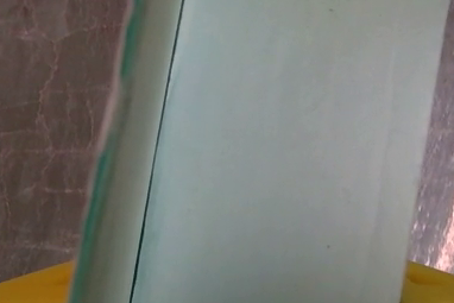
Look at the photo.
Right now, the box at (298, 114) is 4.3 centimetres from the gripper tips.
